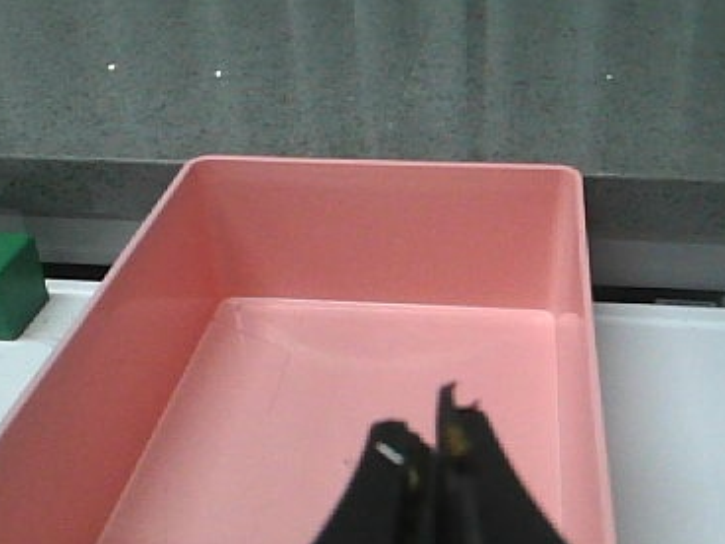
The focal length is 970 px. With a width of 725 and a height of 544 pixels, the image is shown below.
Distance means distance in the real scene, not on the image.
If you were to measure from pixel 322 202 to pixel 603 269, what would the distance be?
0.19 m

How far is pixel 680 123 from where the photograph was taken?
0.64m

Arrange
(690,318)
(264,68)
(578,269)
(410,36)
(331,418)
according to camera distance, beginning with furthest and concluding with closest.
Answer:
(410,36), (264,68), (690,318), (331,418), (578,269)

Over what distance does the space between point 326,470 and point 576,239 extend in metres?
0.18

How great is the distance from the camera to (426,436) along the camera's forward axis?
0.11 meters

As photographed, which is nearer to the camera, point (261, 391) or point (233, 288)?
point (261, 391)

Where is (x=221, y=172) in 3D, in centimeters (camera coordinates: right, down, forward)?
(-8.6, -6.1, 59.4)

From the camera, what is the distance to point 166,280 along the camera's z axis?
55.2 centimetres

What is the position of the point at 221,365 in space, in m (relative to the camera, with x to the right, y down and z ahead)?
(-0.083, 0.055, 0.584)

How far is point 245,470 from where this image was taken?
0.51 meters

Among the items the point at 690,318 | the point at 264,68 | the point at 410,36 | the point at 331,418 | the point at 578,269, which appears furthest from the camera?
the point at 410,36

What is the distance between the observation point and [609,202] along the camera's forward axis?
59.0cm

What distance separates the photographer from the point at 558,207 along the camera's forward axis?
57.2cm

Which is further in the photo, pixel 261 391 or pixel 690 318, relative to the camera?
pixel 690 318

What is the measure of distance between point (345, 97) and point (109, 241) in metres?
0.19

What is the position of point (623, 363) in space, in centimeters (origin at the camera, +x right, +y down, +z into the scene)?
(15.5, 5.4, 57.3)

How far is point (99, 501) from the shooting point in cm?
47.7

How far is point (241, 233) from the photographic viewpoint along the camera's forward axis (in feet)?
2.02

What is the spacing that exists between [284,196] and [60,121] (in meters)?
0.19

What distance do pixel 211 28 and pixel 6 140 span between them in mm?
240

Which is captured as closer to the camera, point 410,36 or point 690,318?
point 690,318

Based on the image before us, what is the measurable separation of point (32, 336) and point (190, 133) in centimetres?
16.4

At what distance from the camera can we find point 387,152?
62.0 centimetres
